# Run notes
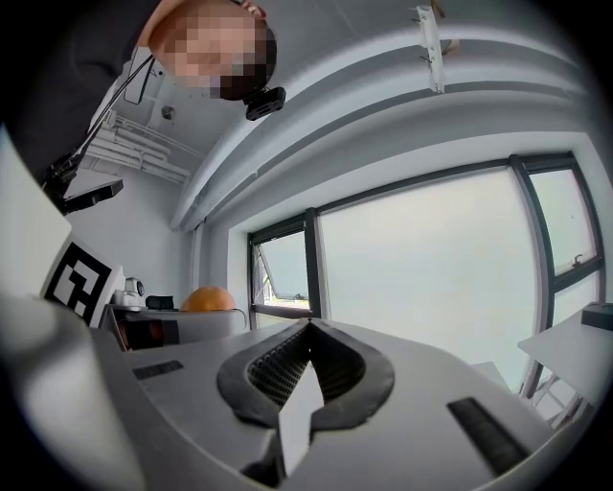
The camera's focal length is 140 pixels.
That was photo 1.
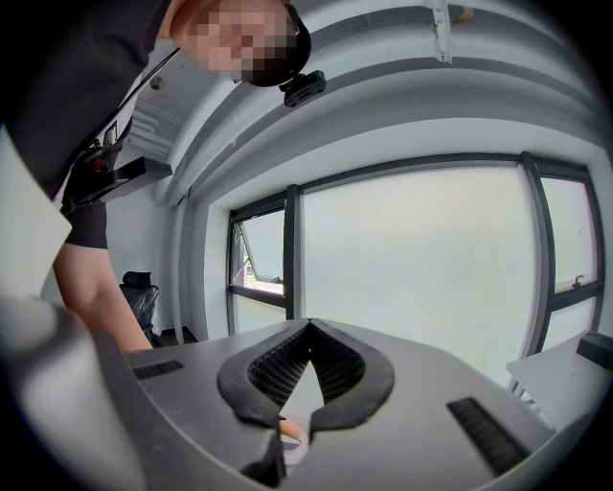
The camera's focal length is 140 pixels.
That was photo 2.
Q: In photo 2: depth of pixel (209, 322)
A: 120.2 cm
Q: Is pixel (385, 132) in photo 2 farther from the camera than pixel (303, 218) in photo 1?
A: no
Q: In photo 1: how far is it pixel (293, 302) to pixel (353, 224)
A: 104.8 cm
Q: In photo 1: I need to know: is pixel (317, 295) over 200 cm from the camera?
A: no
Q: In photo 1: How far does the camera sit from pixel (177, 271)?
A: 165.2 cm
